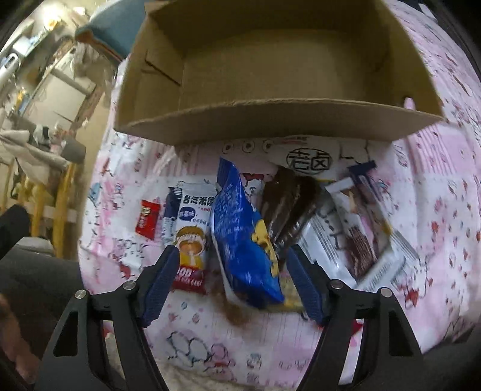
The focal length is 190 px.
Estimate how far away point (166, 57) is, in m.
0.19
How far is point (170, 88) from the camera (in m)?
0.21
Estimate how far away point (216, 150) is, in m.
0.21
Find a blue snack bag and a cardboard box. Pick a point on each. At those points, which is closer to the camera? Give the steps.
Blue snack bag: pixel (243, 243), depth ≈ 10.7 cm
Cardboard box: pixel (214, 69), depth ≈ 20.9 cm
Comparison: 10.7 < 20.9
Answer: blue snack bag
